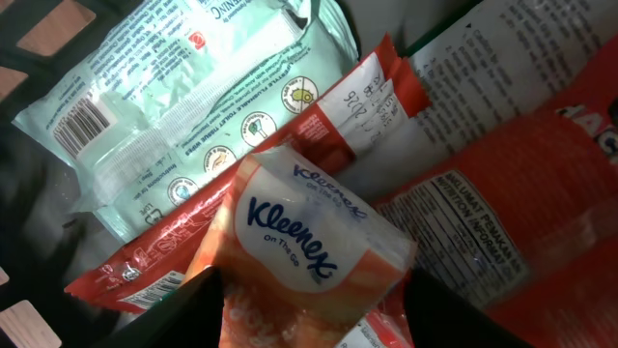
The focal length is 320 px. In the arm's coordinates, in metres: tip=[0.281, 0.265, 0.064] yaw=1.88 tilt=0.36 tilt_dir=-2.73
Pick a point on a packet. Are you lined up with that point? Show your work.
Packet: at (312, 256)
Where the gripper would land: (308, 285)
Offset right in the image ≈ 0.002 m
Offset up in the image ≈ 0.014 m
Image right, in the arm's axes = (cos(yaw), sin(yaw)) = (cos(1.88), sin(1.88)) = (-0.304, 0.953)
Image up, in the arm's axes = (-sin(yaw), cos(yaw)) = (-0.953, -0.304)
Move = offset right · image right + offset up · image up = 0.002 · (-0.304, 0.953) + 0.014 · (-0.953, -0.304) = (-0.014, -0.002) m
New position = tip + move = (0.281, 0.265) + (-0.014, -0.002) = (0.267, 0.263) m
Distance to move = √((-0.014)² + (-0.002)²) = 0.014 m
Lined up (within 0.02 m)? 0.014 < 0.02, so yes
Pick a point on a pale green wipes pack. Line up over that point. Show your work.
Pale green wipes pack: at (126, 120)
Where the gripper would land: (308, 285)
Offset right in the image ≈ -0.069 m
Offset up in the image ≈ 0.051 m
Image right, in the arm's axes = (cos(yaw), sin(yaw)) = (cos(1.88), sin(1.88)) = (-0.304, 0.953)
Image up, in the arm's axes = (-sin(yaw), cos(yaw)) = (-0.953, -0.304)
Move = offset right · image right + offset up · image up = -0.069 · (-0.304, 0.953) + 0.051 · (-0.953, -0.304) = (-0.028, -0.081) m
New position = tip + move = (0.281, 0.265) + (-0.028, -0.081) = (0.253, 0.184) m
Distance to move = √((-0.028)² + (-0.081)²) = 0.086 m
Lined up to begin with (within 0.02 m)? 0.086 ≥ 0.02, so no
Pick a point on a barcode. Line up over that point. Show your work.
Barcode: at (84, 122)
Where the gripper would land: (308, 285)
Offset right in the image ≈ -0.084 m
Offset up in the image ≈ 0.051 m
Image right, in the arm's axes = (cos(yaw), sin(yaw)) = (cos(1.88), sin(1.88)) = (-0.304, 0.953)
Image up, in the arm's axes = (-sin(yaw), cos(yaw)) = (-0.953, -0.304)
Move = offset right · image right + offset up · image up = -0.084 · (-0.304, 0.953) + 0.051 · (-0.953, -0.304) = (-0.023, -0.096) m
New position = tip + move = (0.281, 0.265) + (-0.023, -0.096) = (0.258, 0.169) m
Distance to move = √((-0.023)² + (-0.096)²) = 0.099 m
Lined up to begin with (within 0.02 m)? 0.099 ≥ 0.02, so no
